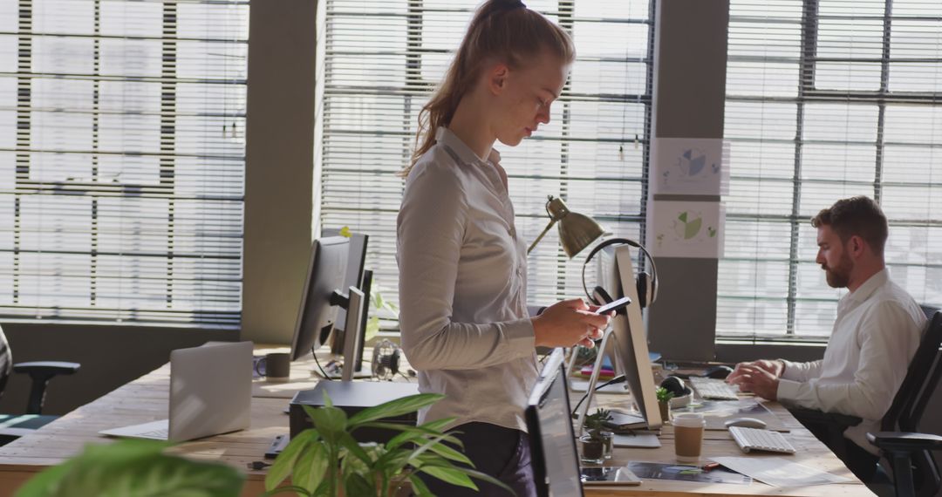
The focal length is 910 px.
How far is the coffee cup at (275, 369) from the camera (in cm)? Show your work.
Edges: (254, 367), (290, 367)
Real size ≈ 13.4 cm
Size in pixels = 290 - 254 = 36 px
Distance from the camera = focal length × real size / size in pixels = 910 × 13.4 / 36 = 338.7 cm
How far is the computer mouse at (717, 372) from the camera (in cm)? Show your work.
Edges: (706, 370), (732, 371)
Real size ≈ 10.3 cm
Size in pixels = √((732 - 706)² + (371 - 370)²) = 26 px
Distance from the camera = focal length × real size / size in pixels = 910 × 10.3 / 26 = 360.5 cm
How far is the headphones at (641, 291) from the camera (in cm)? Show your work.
Edges: (581, 273), (658, 273)
Real size ≈ 22.1 cm
Size in pixels = 658 - 581 = 77 px
Distance from the camera = focal length × real size / size in pixels = 910 × 22.1 / 77 = 261.2 cm
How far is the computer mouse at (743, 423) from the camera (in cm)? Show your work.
Edges: (724, 423), (766, 424)
Real size ≈ 12.6 cm
Size in pixels = √((766 - 724)² + (424 - 423)²) = 42 px
Distance from the camera = focal length × real size / size in pixels = 910 × 12.6 / 42 = 273.0 cm
